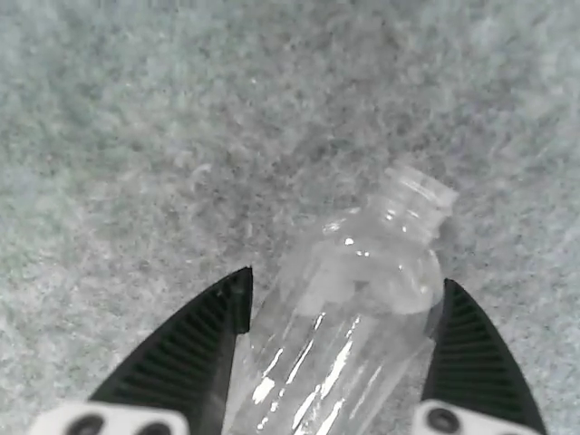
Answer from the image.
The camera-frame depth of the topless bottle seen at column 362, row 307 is 0.13 meters.
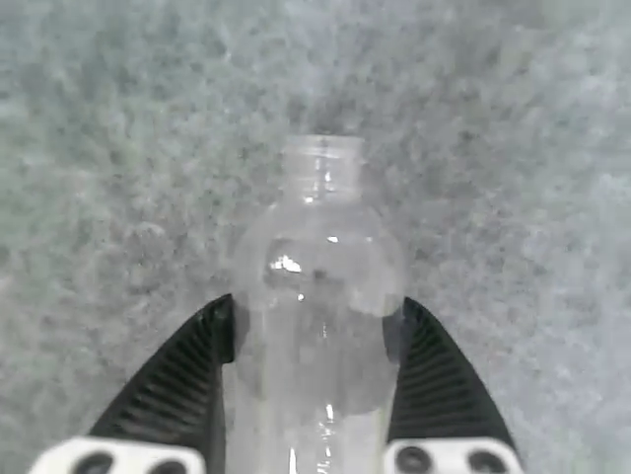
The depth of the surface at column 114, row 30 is 0.12 meters.
